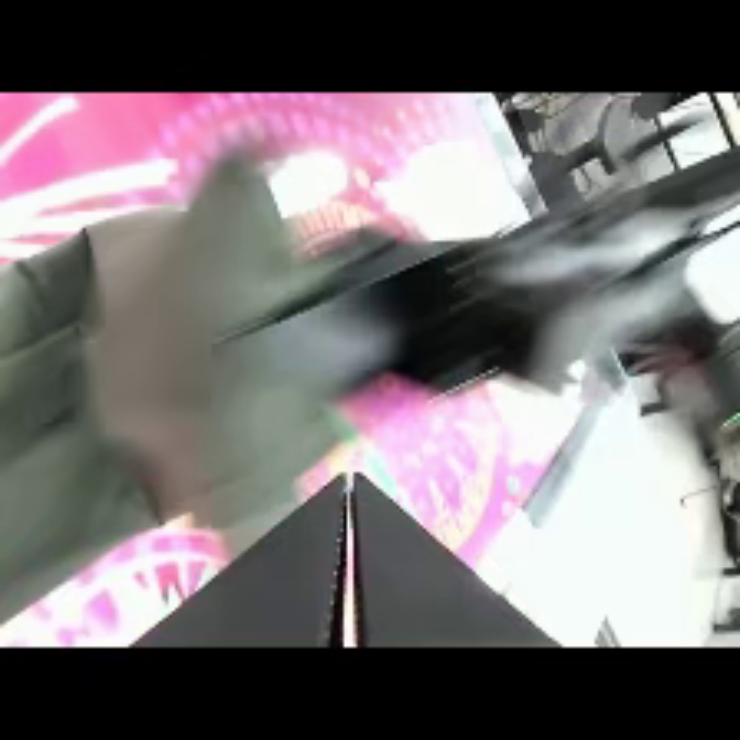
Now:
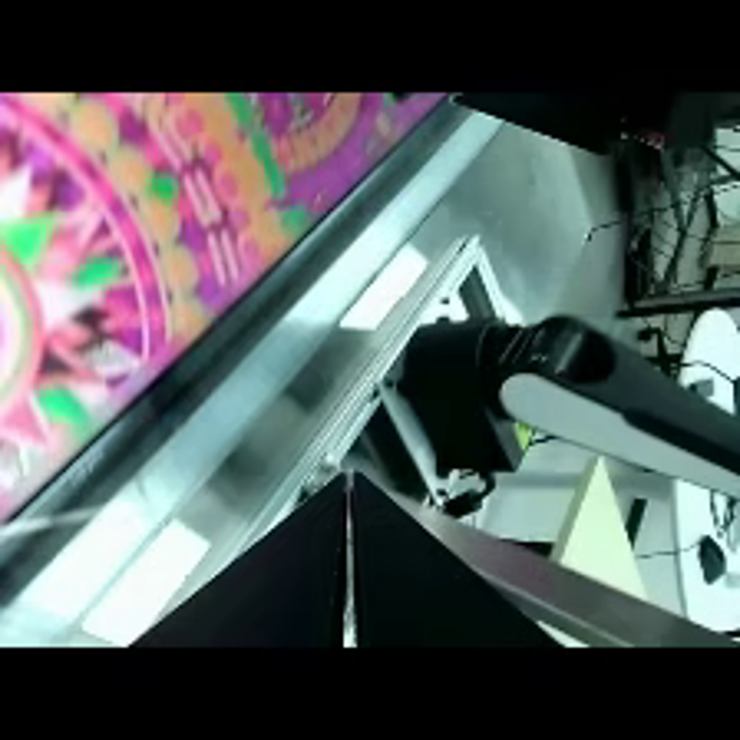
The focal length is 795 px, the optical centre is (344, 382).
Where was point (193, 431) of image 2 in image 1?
out of view
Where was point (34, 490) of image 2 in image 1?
out of view
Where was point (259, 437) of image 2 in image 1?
out of view
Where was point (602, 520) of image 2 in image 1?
out of view
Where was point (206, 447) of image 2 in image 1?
out of view
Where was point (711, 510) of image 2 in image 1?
out of view
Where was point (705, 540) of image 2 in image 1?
out of view
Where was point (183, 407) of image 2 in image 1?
out of view
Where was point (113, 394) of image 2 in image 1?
out of view
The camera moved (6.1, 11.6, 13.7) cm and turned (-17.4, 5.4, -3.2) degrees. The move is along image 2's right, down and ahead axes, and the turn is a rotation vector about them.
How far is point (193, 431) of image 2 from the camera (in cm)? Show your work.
In image 1: out of view, so can't triangulate
Estimated depth ≈ 52.6 cm
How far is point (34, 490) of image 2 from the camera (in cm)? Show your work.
In image 1: out of view, so can't triangulate
Estimated depth ≈ 44.6 cm
